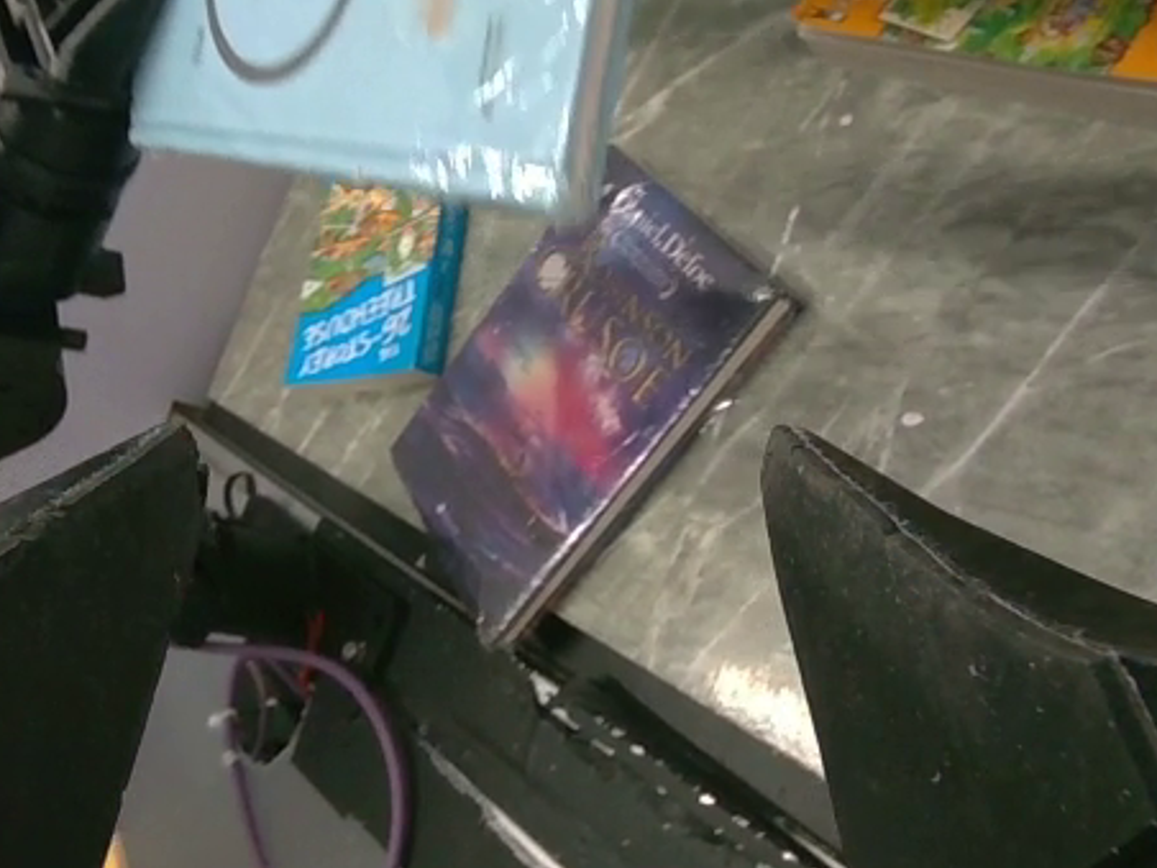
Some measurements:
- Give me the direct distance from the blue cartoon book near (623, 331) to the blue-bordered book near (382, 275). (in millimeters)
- The 3D distance between the blue cartoon book near (623, 331) and the blue-bordered book near (382, 275) comes to 217 mm.
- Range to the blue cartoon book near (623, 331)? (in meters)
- The z-distance from the camera to the blue cartoon book near (623, 331) is 0.474 m.
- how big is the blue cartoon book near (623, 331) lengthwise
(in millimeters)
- The maximum extent of the blue cartoon book near (623, 331) is roughly 207 mm.
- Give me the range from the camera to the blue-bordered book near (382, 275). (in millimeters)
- The blue-bordered book near (382, 275) sits 641 mm from the camera.
